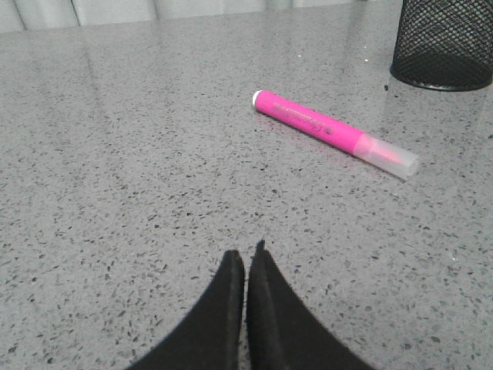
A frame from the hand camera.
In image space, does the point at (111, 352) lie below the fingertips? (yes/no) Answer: Yes.
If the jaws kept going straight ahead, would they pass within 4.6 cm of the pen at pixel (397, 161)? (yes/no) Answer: No.
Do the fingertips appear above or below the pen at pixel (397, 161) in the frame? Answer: Below.
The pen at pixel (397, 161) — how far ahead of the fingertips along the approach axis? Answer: 10.8 cm.
